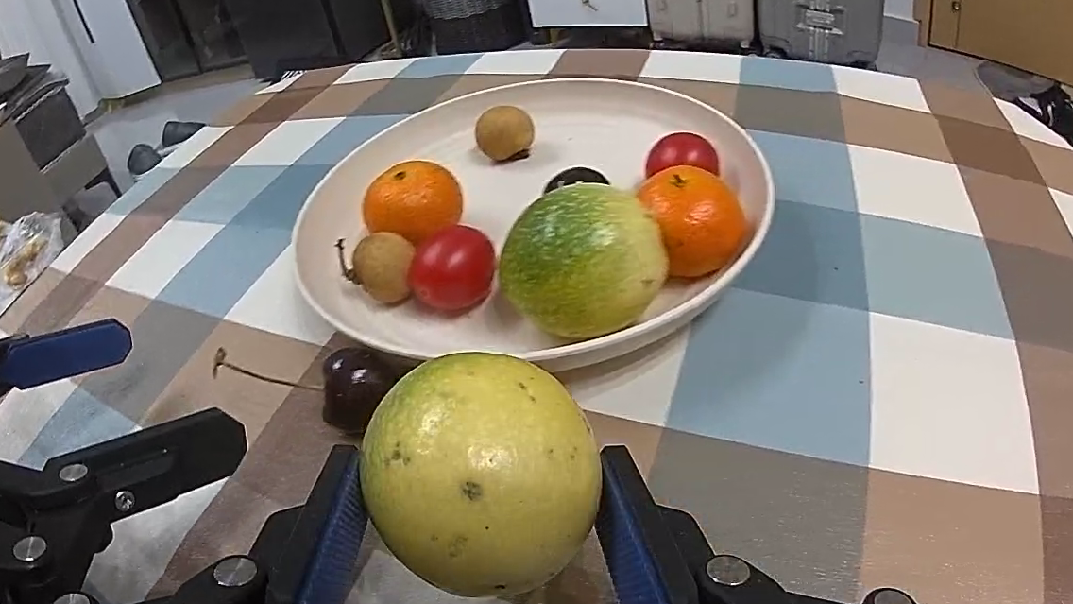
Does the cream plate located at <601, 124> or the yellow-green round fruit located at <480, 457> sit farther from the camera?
The cream plate
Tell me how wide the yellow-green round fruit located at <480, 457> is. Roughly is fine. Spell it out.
Five centimetres
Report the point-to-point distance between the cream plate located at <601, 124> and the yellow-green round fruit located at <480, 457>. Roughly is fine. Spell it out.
Twenty-eight centimetres
